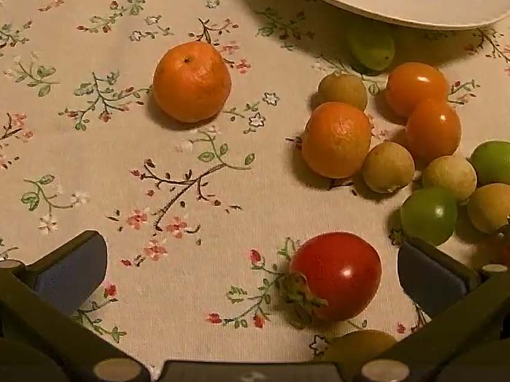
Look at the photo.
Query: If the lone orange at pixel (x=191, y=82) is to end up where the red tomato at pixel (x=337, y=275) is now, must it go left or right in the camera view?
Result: right
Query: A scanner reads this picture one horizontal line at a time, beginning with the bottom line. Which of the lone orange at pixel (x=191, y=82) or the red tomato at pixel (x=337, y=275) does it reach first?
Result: the red tomato
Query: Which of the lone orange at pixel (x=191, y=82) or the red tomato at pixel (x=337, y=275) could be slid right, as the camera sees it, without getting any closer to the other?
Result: the red tomato
